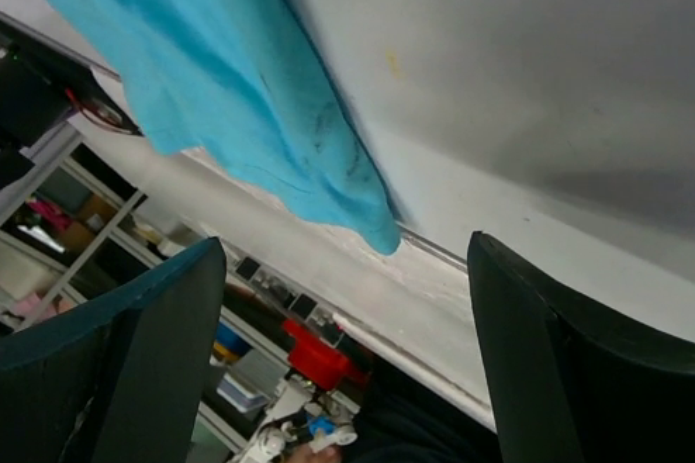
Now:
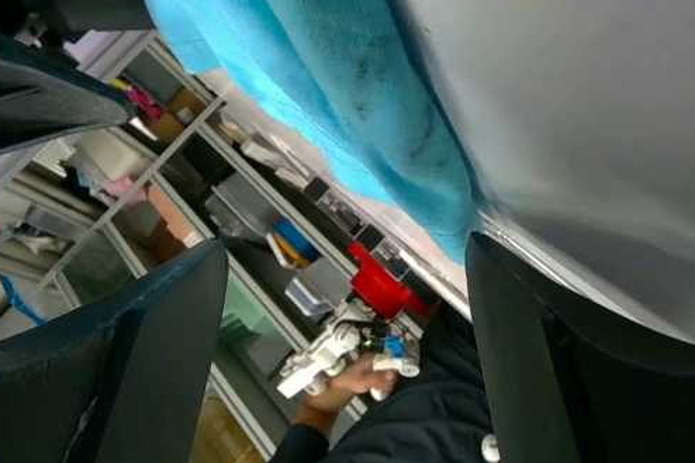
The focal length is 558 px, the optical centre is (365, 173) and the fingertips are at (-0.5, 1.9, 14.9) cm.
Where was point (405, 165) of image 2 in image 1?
[344, 182]
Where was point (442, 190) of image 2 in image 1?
[368, 199]
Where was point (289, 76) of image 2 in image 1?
[263, 138]
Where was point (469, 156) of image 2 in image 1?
[381, 175]
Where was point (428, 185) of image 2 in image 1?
[359, 196]
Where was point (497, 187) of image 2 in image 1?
[400, 192]
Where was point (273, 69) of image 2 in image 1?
[253, 134]
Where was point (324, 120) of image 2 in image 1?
[285, 165]
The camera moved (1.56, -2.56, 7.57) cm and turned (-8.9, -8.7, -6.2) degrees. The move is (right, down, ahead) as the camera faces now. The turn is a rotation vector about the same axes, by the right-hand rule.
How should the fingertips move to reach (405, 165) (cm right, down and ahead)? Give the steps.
In image 1: (344, 182)
Lens distortion: small
With the camera's turn undone = (344, 182) rotated by (8.9, 8.7, 6.2) degrees = (433, 97)
Disparity in y = 97 - 165 = -68 px
Pixels from centre = 97 - 173 = -76 px
Depth = (focal length · move down - pixels from centre · move ahead) / disparity = (558 · (-2.56) - (-76) · 7.57) / (-68) = (-1428.48 - (-575.32)) / (-68) = -853.16 / (-68) = 12.5 cm
Right of the camera = (x - centre x) · depth / focal length = (405 - 365) · 12.5 / 558 = 0.9 cm
Down from the camera = (y - centre y) · depth / focal length = (165 - 173) · 12.5 / 558 = -0.2 cm
Offset = (right, down, depth) - fingertips = (0.9, -0.2, 12.5) - (-0.5, 1.9, 14.9) = (1.4, -2.1, -2.4) cm
Between the fingers? no
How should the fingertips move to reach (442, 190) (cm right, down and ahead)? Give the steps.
In image 1: (368, 199)
Lens distortion: small
With the camera's turn undone = (368, 199) rotated by (8.9, 8.7, 6.2) degrees = (456, 117)
Disparity in y = 117 - 190 = -73 px
Pixels from centre = 117 - 173 = -56 px
Depth = (focal length · move down - pixels from centre · move ahead) / disparity = (558 · (-2.56) - (-56) · 7.57) / (-73) = (-1428.48 - (-423.92)) / (-73) = -1004.56 / (-73) = 13.8 cm
Right of the camera = (x - centre x) · depth / focal length = (442 - 365) · 13.8 / 558 = 1.9 cm
Down from the camera = (y - centre y) · depth / focal length = (190 - 173) · 13.8 / 558 = 0.4 cm
Offset = (right, down, depth) - fingertips = (1.9, 0.4, 13.8) - (-0.5, 1.9, 14.9) = (2.4, -1.5, -1.1) cm
Between the fingers? maybe
